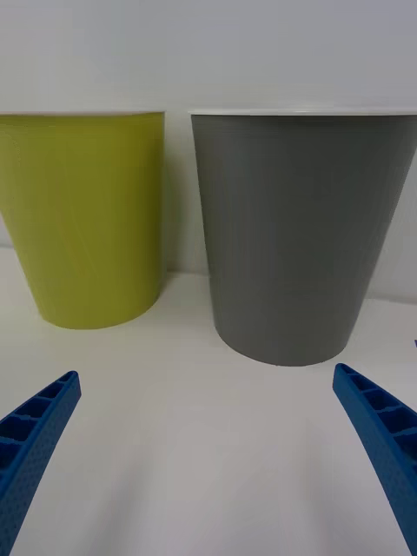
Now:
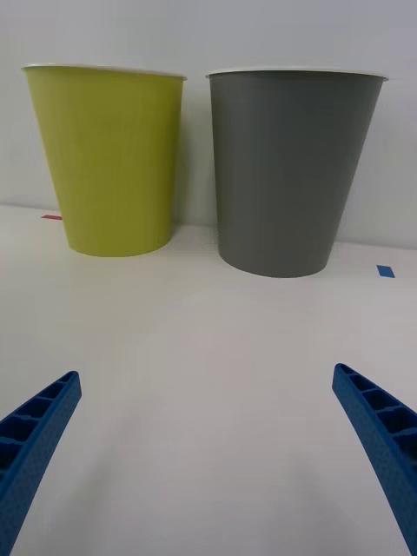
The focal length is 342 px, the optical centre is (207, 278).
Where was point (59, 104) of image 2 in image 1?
[2, 160]
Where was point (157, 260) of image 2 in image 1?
[138, 333]
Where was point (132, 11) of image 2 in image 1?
[108, 31]
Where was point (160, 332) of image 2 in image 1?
[116, 477]
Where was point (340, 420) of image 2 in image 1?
out of view
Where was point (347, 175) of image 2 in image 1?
[375, 243]
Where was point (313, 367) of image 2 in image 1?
out of view
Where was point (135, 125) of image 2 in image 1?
[99, 180]
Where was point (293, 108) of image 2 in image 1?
[300, 167]
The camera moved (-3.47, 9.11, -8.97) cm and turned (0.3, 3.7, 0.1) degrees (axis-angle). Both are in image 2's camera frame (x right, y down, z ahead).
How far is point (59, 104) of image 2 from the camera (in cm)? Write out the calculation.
Same point in image 1: (2, 160)
Lens distortion: small
Corrected for the turn = (2, 160) rotated by (-0.3, -3.7, -0.1) degrees = (-29, 157)
Disparity in x = -29 - 59 = -88 px
Pixels from centre = -29 - 207 = -236 px
Depth = (focal length * move right - pixels from centre * move ahead) / disparity = (342 * (-3.47) - (-236) * (-8.97)) / (-88) = (-1186.74 - 2116.92) / (-88) = -3303.66 / (-88) = 37.5 cm
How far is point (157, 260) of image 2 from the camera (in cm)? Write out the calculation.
Same point in image 1: (138, 333)
Lens distortion: small
Corrected for the turn = (138, 333) rotated by (-0.3, -3.7, -0.1) degrees = (115, 336)
Disparity in y = 336 - 260 = 76 px
Pixels from centre = 336 - 278 = 58 px
Depth = (focal length * move down - pixels from centre * move ahead) / disparity = (342 * 9.11 - 58 * (-8.97)) / 76 = (3115.62 - (-520.26)) / 76 = 3635.88 / 76 = 47.8 cm
